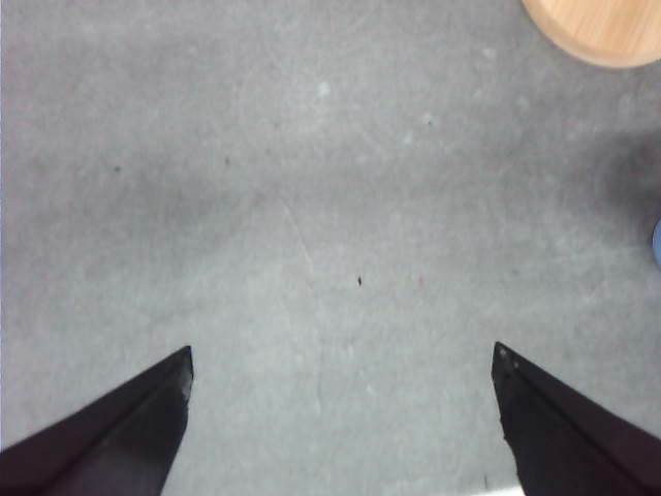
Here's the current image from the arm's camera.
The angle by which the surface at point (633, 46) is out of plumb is 83 degrees.
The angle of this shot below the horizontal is 85 degrees.
